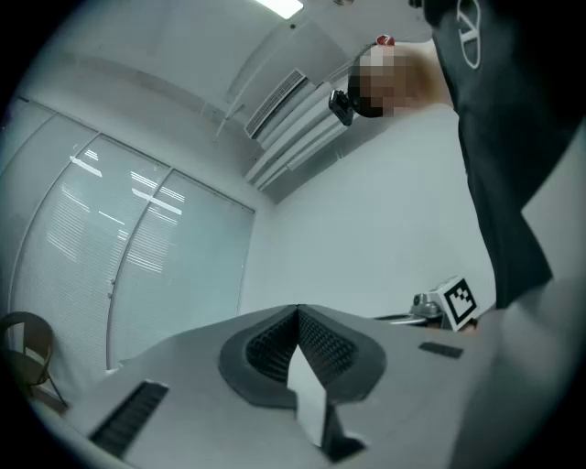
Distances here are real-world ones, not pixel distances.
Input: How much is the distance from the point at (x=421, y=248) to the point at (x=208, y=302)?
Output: 160.7 centimeters.
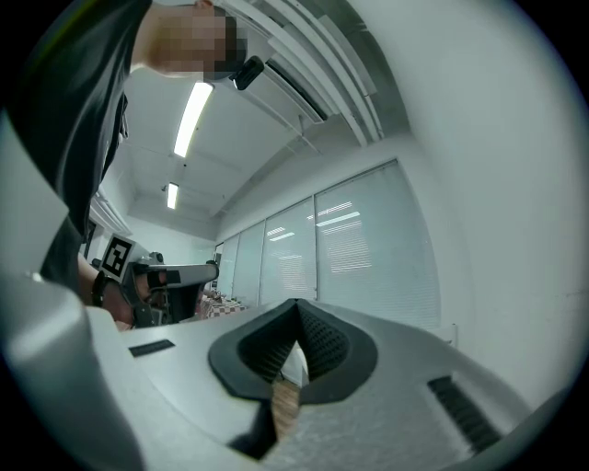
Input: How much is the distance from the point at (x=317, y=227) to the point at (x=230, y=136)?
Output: 218.5 centimeters.
